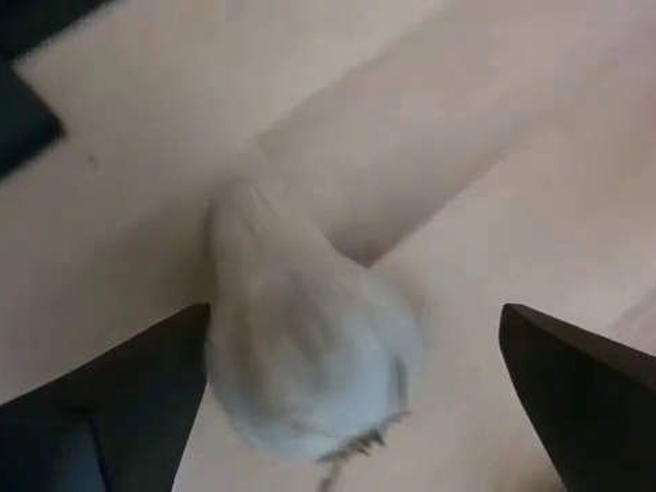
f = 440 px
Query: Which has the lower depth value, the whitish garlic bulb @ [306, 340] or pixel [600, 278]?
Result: The whitish garlic bulb @ [306, 340]
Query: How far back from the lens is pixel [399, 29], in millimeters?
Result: Around 126 millimeters
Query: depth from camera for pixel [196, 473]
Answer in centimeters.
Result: Around 11.8 centimeters
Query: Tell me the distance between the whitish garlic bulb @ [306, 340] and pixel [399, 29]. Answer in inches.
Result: Around 3.6 inches
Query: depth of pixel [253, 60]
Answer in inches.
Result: Around 4.7 inches
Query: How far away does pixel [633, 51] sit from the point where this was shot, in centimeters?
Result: Around 14.6 centimeters
